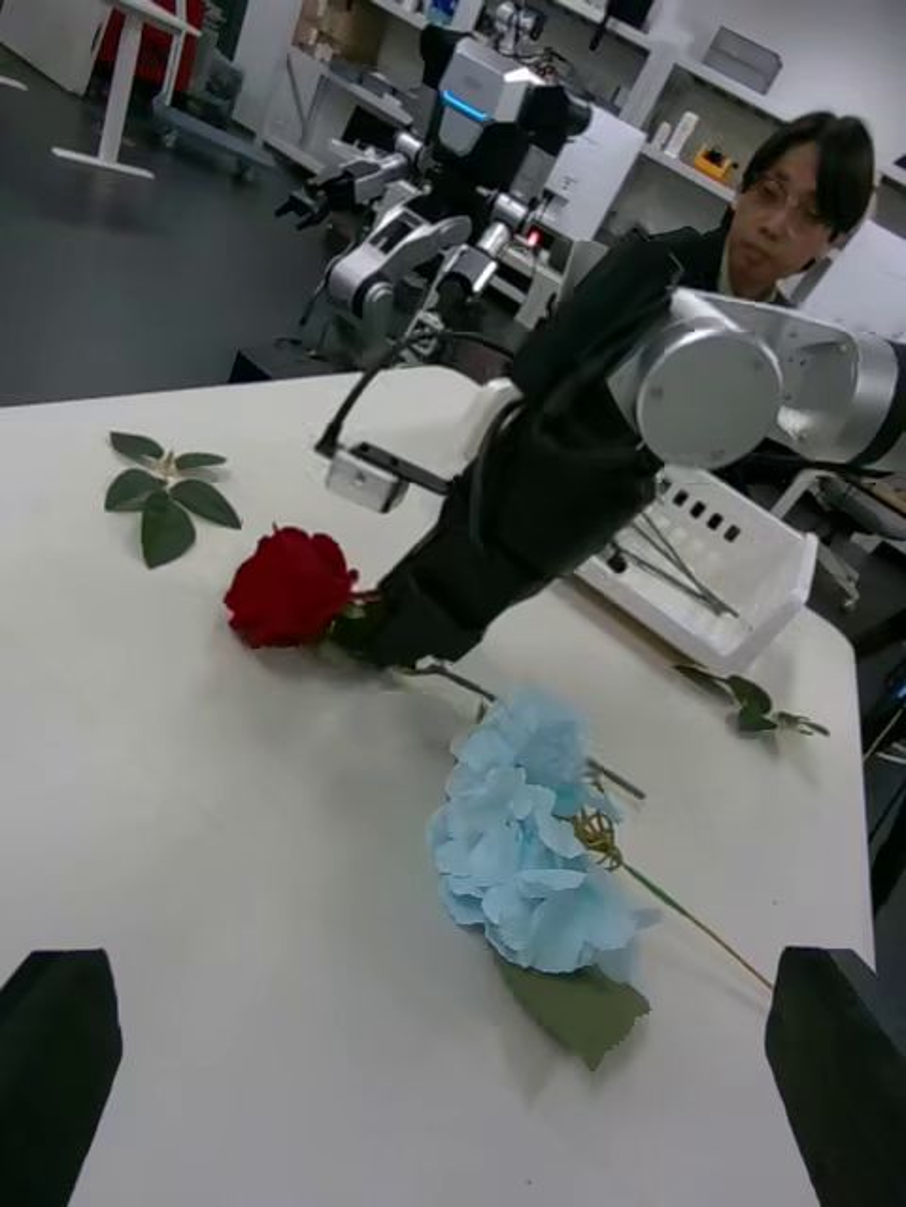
Scanning the image from right to left, is the blue flower at (501,843) passed before the red flower at (291,585)?
yes
Is it wrong to say the red flower at (291,585) isn't to the right of the blue flower at (501,843)?
no
